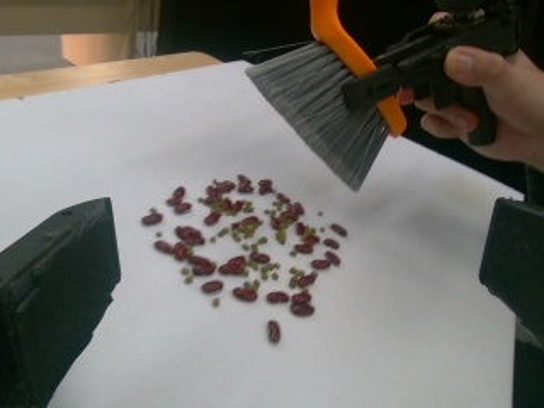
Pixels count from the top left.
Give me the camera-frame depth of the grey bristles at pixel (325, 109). about 28.6 cm
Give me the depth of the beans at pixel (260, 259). about 28.0 cm
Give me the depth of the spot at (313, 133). about 28.6 cm
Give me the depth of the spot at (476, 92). about 29.6 cm
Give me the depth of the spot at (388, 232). about 36.2 cm
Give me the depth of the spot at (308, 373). about 22.0 cm
